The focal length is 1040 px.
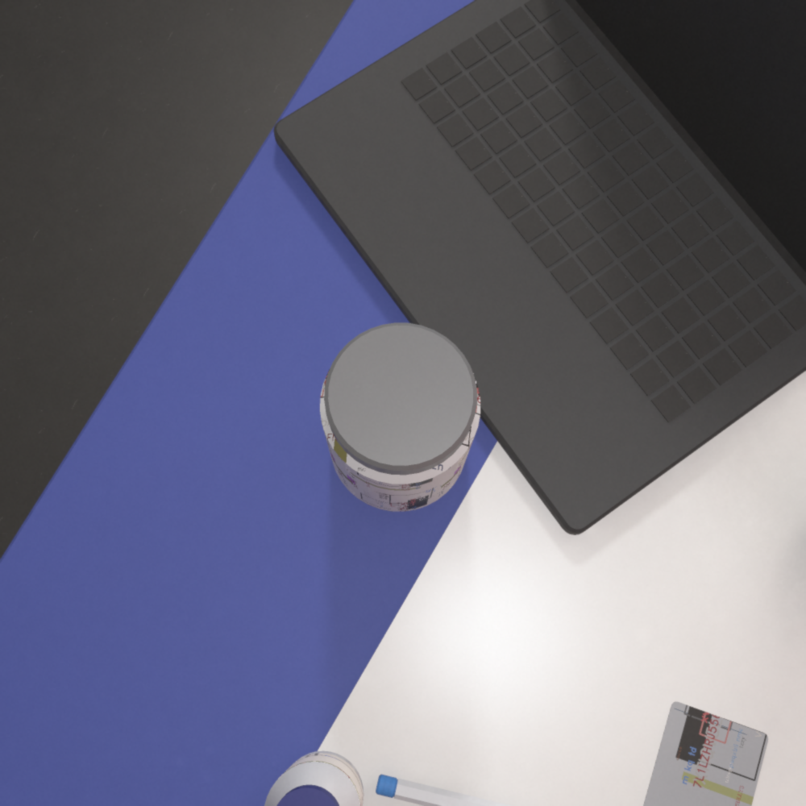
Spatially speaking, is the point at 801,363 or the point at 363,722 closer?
the point at 363,722

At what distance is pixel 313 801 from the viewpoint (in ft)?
1.47

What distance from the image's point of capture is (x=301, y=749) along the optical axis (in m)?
0.56

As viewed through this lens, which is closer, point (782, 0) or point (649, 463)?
point (782, 0)

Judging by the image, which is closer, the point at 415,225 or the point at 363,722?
the point at 363,722

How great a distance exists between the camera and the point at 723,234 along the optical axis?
2.031 ft

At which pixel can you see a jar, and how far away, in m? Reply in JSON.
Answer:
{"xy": [400, 415], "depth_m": 0.485}

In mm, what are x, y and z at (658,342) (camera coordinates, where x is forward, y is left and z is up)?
(602, -147, 35)

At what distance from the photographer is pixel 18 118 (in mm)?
1567

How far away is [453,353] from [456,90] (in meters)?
0.22

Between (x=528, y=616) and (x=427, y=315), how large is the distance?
7.07 inches

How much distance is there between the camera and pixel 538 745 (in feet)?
1.83

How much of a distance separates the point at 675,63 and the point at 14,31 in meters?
1.31

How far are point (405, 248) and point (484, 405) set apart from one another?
105mm

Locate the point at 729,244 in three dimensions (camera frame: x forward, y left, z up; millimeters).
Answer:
(617, -193, 94)

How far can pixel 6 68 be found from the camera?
5.205ft

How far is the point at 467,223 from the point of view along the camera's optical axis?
62.0cm

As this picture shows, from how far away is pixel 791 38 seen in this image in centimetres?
52.2
